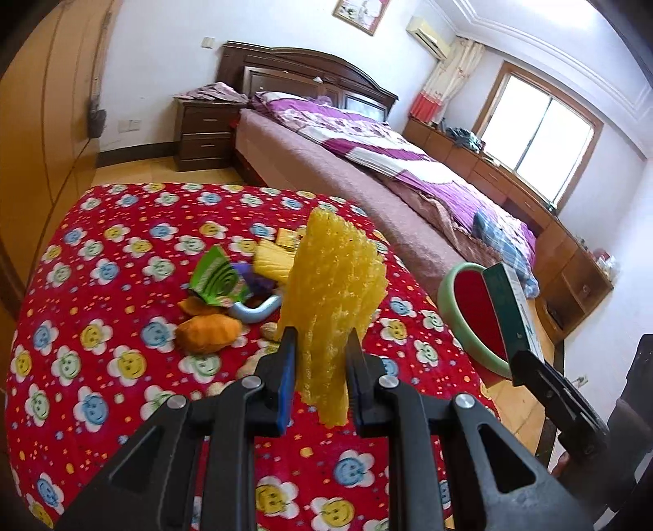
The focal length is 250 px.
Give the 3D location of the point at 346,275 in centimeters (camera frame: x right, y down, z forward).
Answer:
(1.0, 0.2, 10.7)

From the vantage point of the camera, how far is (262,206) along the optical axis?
15.95 inches

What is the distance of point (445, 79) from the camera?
2353 mm

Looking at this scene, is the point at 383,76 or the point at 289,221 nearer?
the point at 289,221

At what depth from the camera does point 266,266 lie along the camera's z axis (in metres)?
0.247

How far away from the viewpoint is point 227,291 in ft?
0.798

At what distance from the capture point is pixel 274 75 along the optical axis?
1.528 meters

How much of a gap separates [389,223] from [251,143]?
3.461 feet

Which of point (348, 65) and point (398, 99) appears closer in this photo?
point (348, 65)

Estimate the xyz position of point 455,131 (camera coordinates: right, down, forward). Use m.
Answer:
(1.668, -1.756, 2.501)

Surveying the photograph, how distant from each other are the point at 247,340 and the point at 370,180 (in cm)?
95.0

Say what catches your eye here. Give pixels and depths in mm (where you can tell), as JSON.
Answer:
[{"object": "nightstand", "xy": [204, 135], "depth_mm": 1384}, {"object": "green wrapper", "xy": [216, 280], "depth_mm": 241}, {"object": "yellow foam fruit net", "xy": [333, 286]}, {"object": "bed", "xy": [367, 163], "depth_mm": 1070}, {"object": "red smiley-flower cloth", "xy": [102, 294]}]

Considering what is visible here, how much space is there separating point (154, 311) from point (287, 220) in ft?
0.823

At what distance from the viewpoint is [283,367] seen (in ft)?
0.270

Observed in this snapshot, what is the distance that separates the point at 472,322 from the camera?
1.606ft

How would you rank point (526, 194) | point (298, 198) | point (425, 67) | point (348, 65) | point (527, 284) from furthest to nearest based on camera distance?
point (425, 67) → point (526, 194) → point (348, 65) → point (527, 284) → point (298, 198)

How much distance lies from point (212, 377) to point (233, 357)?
28 millimetres

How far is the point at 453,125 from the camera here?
2738mm
